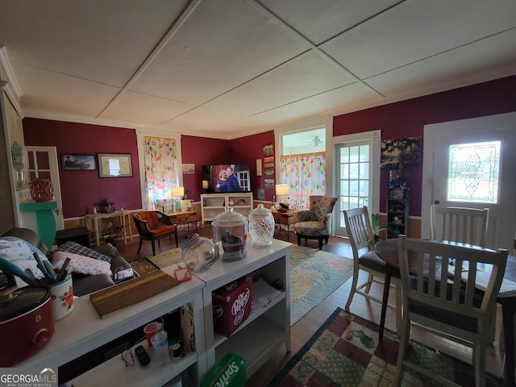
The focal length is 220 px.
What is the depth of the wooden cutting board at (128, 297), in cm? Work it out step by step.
Edge pixels: (94, 308), (172, 276)
Real size ~ 36.4 cm
Size in pixels = sqrt((172 - 94)**2 + (308 - 276)**2) = 84 px
Depth = focal length * real size / size in pixels = 220 * 36.4 / 84 = 95.3 cm
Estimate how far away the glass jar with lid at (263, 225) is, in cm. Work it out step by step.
Edge pixels: (261, 203), (262, 246)
Real size ~ 29.2 cm
Size in pixels = sqrt((262 - 261)**2 + (246 - 203)**2) = 43 px
Depth = focal length * real size / size in pixels = 220 * 29.2 / 43 = 149.4 cm
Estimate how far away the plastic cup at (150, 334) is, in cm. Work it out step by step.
Edge pixels: (157, 322), (149, 346)
Real size ~ 12.2 cm
Size in pixels = sqrt((157 - 149)**2 + (346 - 322)**2) = 25 px
Depth = focal length * real size / size in pixels = 220 * 12.2 / 25 = 107.4 cm
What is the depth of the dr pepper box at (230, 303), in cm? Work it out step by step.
Edge pixels: (231, 282), (231, 336)
Real size ~ 28.9 cm
Size in pixels = 336 - 282 = 54 px
Depth = focal length * real size / size in pixels = 220 * 28.9 / 54 = 117.7 cm
